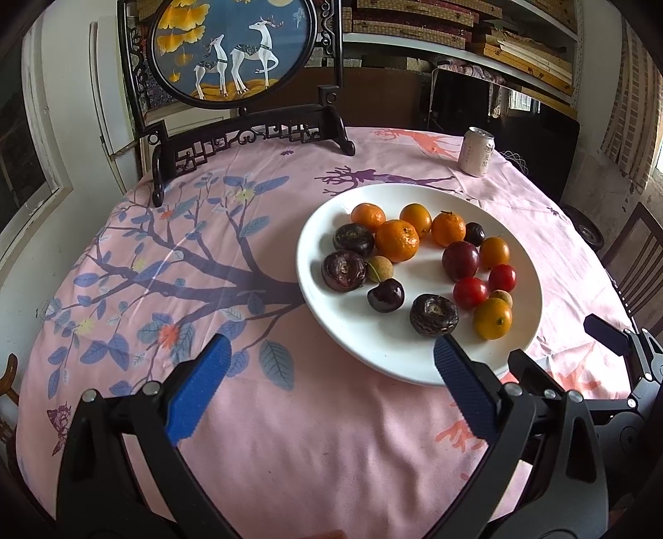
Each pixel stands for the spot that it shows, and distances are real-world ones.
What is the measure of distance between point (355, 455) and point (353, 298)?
13.3 cm

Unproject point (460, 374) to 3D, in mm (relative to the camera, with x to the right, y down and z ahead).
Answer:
(51, 44, 85)

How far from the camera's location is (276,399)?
167mm

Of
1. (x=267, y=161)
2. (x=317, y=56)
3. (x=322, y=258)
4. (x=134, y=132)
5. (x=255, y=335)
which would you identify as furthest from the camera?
(x=134, y=132)

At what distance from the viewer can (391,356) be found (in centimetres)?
18.1

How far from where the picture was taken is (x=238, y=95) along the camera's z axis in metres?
0.36

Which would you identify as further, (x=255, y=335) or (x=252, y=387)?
(x=255, y=335)

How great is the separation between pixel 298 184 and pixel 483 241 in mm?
267

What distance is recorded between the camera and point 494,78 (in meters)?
0.87

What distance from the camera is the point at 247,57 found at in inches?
12.57

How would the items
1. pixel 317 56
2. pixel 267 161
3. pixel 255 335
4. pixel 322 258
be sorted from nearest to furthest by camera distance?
1. pixel 255 335
2. pixel 322 258
3. pixel 267 161
4. pixel 317 56

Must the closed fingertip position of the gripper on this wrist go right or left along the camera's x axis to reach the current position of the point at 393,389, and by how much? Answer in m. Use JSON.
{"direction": "right", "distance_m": 0.047}

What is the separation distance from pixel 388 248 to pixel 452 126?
1.05 m

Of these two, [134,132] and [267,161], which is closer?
[267,161]

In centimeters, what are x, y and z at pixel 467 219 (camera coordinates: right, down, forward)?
(17.3, -5.5, 28.9)

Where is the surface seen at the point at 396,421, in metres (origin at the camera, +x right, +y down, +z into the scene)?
(0.047, 0.115, 0.155)

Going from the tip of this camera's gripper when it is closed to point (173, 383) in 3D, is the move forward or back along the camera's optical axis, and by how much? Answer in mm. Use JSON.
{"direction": "back", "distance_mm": 61}

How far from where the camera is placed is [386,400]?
0.17 meters

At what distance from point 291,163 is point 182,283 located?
0.29m

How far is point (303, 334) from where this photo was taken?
8.12 inches

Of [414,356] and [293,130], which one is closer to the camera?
[414,356]

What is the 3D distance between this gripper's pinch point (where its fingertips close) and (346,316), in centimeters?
7.8

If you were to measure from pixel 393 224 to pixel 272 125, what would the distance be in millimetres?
347

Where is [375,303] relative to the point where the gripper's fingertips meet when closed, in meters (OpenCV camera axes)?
(0.036, -0.002, 0.073)

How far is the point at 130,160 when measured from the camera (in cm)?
100.0

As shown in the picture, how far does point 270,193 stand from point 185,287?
181 mm

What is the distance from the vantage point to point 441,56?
85.0 cm
